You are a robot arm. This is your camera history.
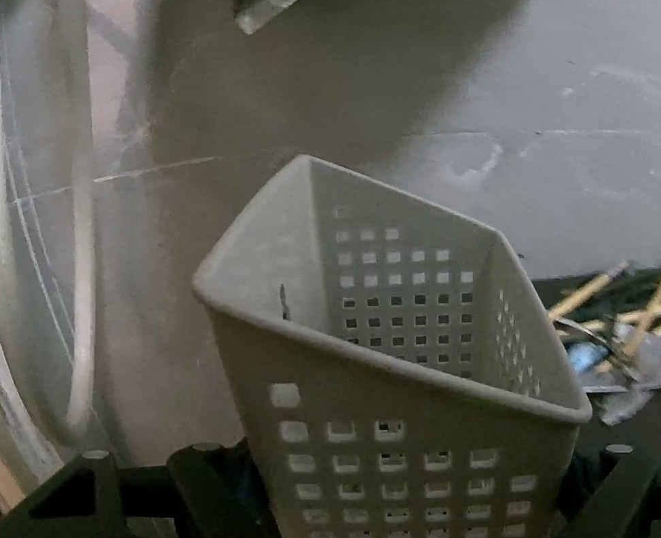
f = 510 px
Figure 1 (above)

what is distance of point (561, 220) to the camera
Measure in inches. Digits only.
16.5
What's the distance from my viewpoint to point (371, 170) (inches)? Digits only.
15.9
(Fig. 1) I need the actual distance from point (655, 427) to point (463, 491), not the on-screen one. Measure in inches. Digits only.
9.0
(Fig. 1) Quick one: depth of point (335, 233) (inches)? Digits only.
7.7
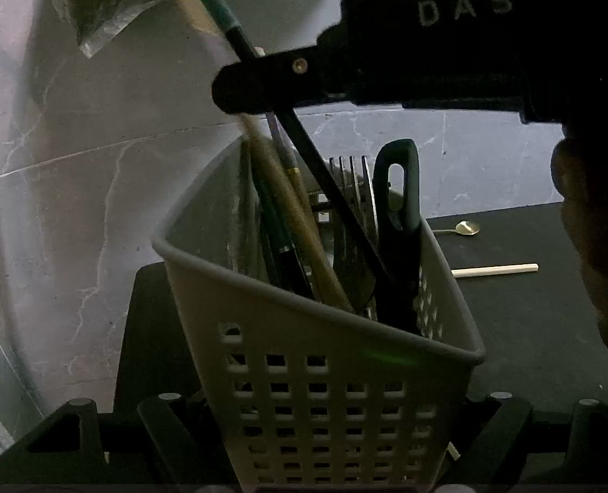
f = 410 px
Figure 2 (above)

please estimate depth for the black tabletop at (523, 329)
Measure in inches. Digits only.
11.9
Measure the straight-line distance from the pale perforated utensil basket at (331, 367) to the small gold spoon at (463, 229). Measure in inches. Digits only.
16.2
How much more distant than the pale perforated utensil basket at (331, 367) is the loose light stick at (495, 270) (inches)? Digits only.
11.3
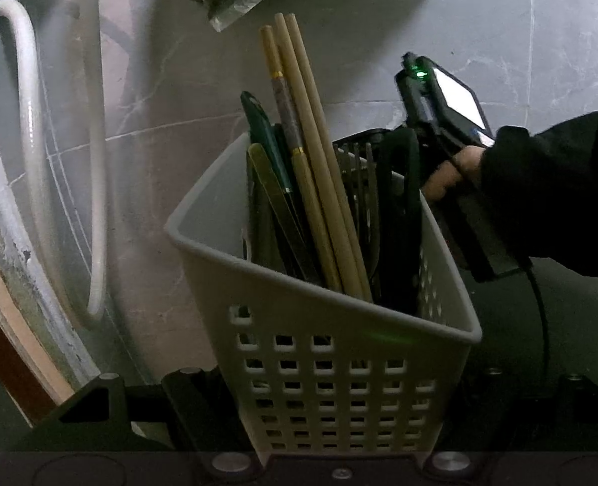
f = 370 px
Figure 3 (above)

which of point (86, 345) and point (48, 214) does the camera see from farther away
point (86, 345)
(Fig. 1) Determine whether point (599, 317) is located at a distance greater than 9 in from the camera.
Yes
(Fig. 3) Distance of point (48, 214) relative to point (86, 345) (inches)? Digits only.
11.7
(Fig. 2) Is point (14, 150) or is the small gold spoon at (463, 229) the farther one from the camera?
small gold spoon at (463, 229)
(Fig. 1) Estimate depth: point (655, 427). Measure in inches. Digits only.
9.8
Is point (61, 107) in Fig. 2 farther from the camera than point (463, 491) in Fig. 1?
Yes
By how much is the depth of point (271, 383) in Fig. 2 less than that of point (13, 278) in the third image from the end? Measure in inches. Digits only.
5.2
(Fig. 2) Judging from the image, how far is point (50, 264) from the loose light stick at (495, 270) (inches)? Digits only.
19.2
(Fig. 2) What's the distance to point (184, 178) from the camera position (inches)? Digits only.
16.3
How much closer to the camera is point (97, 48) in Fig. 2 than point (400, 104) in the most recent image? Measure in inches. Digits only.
5.3
